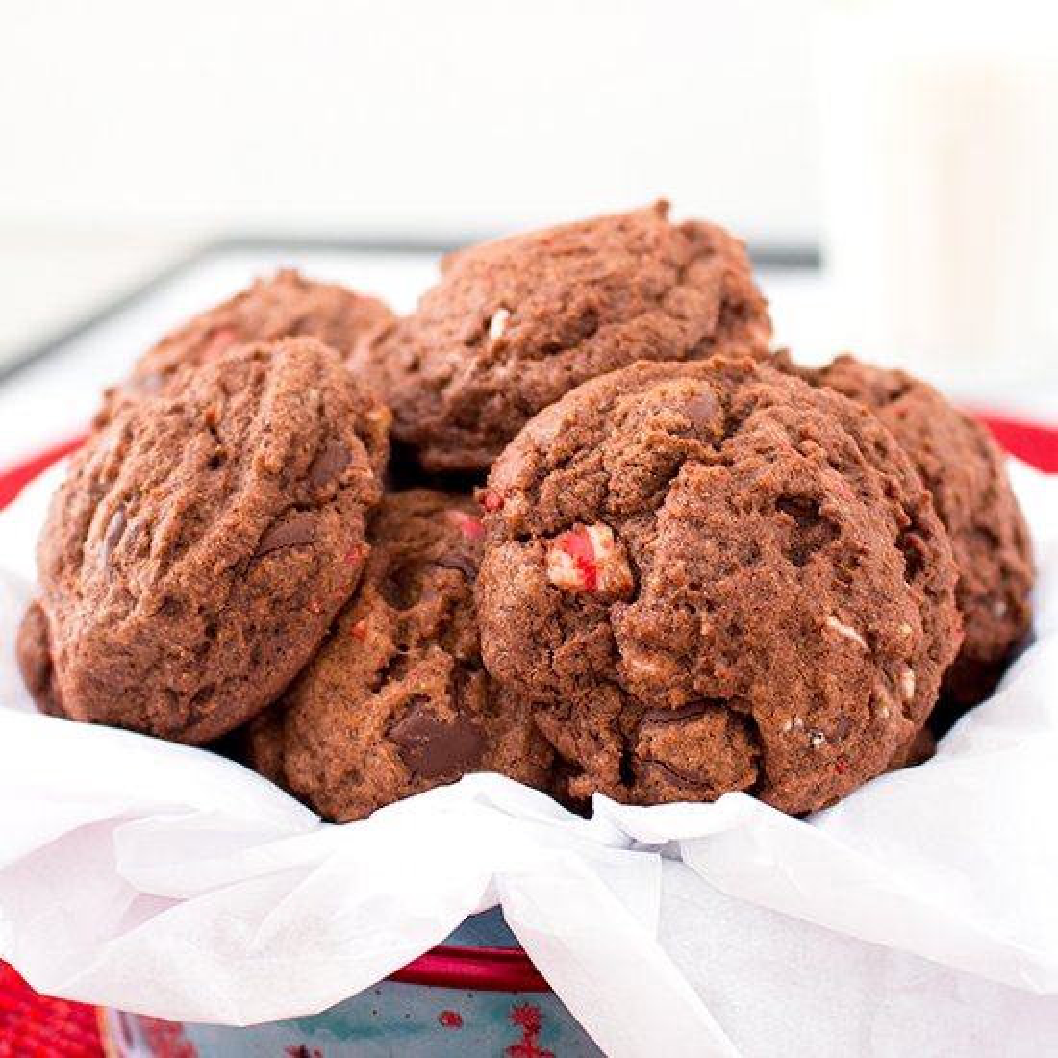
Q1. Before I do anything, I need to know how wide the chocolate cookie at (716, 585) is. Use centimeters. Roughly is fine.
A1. 6 centimeters

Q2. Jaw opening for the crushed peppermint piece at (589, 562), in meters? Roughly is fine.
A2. 0.01 meters

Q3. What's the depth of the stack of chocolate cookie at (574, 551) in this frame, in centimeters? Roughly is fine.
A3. 31 centimeters

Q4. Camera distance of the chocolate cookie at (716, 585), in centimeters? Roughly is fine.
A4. 30 centimeters

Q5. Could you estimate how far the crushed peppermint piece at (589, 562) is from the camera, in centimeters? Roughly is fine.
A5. 31 centimeters

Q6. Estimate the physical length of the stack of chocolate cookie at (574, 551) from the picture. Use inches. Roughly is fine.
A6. 5 inches

